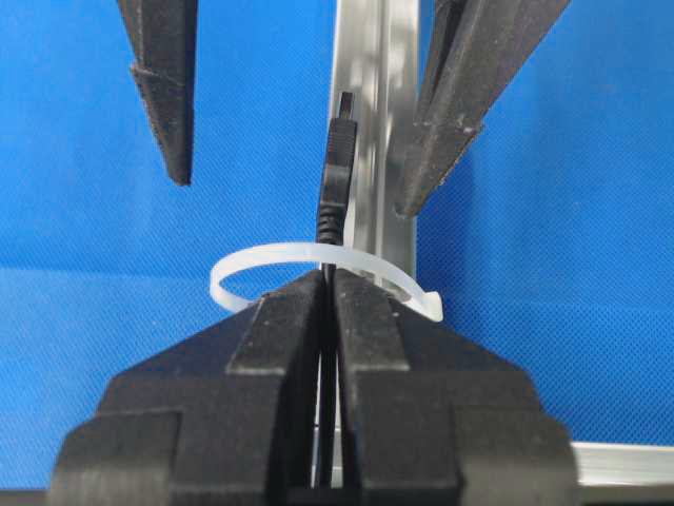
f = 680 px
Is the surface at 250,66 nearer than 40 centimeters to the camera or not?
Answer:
yep
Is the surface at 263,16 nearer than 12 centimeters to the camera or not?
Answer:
nope
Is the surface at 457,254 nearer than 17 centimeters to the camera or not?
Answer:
nope
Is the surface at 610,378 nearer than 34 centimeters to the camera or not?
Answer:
yep
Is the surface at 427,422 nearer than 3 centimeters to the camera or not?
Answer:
nope
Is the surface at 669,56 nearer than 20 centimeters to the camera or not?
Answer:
nope
